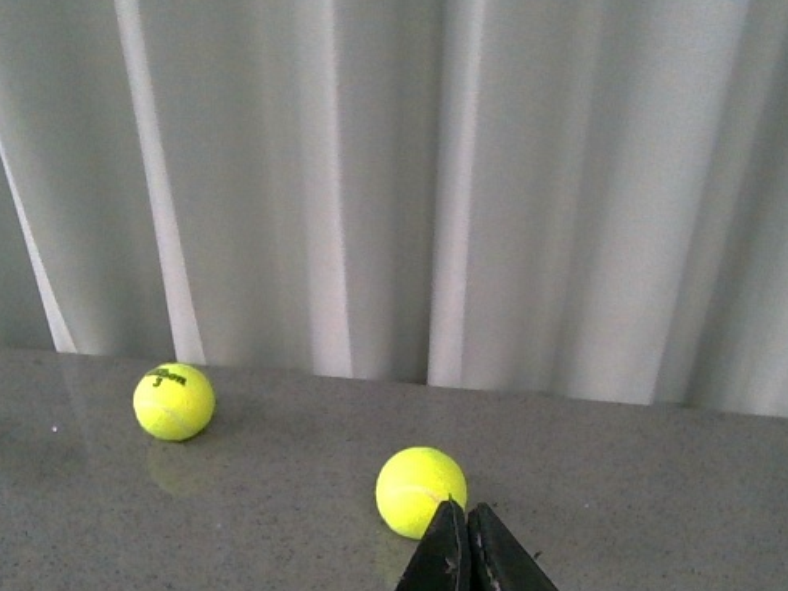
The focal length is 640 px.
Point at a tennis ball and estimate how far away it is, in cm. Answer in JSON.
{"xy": [174, 400], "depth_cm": 55.2}
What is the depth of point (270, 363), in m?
0.733
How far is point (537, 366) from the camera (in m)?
0.689
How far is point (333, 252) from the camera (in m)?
0.612
